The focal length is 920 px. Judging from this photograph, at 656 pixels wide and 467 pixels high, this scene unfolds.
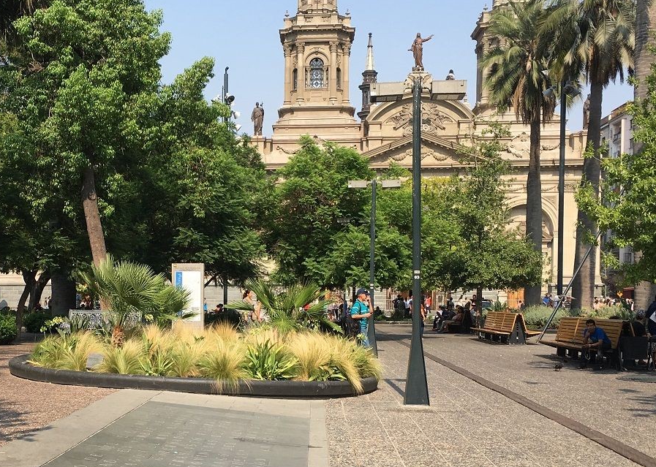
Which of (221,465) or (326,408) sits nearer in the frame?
(221,465)

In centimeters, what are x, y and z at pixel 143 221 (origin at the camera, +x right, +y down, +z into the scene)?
(-617, -42, 3056)

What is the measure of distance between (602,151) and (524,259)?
62.7ft

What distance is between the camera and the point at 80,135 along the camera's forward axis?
72.7 feet

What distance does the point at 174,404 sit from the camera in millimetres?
11550

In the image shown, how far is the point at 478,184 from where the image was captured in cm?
3814

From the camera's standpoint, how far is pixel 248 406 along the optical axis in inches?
469

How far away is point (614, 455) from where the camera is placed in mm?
9061

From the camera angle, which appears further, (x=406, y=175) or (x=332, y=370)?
(x=406, y=175)

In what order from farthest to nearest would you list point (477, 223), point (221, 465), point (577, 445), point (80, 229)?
point (477, 223) → point (80, 229) → point (577, 445) → point (221, 465)

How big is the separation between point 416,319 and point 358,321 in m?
9.19

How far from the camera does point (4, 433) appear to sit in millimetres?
8908

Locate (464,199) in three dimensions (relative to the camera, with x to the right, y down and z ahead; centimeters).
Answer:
(566, -143, 3793)

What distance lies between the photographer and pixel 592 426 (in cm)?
1109

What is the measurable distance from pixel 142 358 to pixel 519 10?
96.9 ft

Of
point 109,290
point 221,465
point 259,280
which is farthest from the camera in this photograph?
point 259,280

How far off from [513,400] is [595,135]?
67.1ft

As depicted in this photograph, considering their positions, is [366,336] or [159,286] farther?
[366,336]

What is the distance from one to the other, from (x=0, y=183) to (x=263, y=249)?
10441 mm

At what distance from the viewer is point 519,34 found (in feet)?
126

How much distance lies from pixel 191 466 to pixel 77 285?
79.8 feet

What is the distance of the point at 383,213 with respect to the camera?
107ft

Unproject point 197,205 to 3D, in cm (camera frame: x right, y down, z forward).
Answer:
(-408, -87, 2843)
